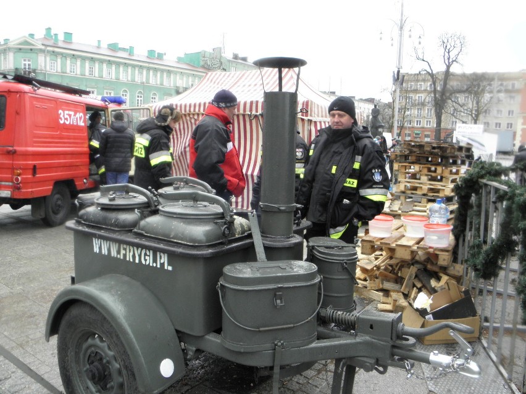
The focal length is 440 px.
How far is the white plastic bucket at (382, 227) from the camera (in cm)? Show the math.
Edges: (368, 223), (393, 223)
True span ≈ 27.6 cm
Apparent span = 393 - 368 = 25 px
Distance = focal length * true span / apparent span = 440 * 27.6 / 25 = 485.8 cm
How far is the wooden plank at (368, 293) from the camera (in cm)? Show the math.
Edges: (354, 290), (382, 297)
True span ≈ 31.6 cm
Apparent span = sqrt((382 - 354)^2 + (297 - 290)^2) = 29 px
Distance = focal length * true span / apparent span = 440 * 31.6 / 29 = 479.4 cm
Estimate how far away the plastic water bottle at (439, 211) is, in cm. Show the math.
Edges: (439, 198), (439, 223)
True span ≈ 30.6 cm
Apparent span = 223 - 198 = 25 px
Distance = focal length * true span / apparent span = 440 * 30.6 / 25 = 538.6 cm
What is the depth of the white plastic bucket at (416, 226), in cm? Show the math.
Edges: (402, 220), (428, 220)
True span ≈ 29.3 cm
Apparent span = 428 - 402 = 26 px
Distance = focal length * true span / apparent span = 440 * 29.3 / 26 = 495.8 cm
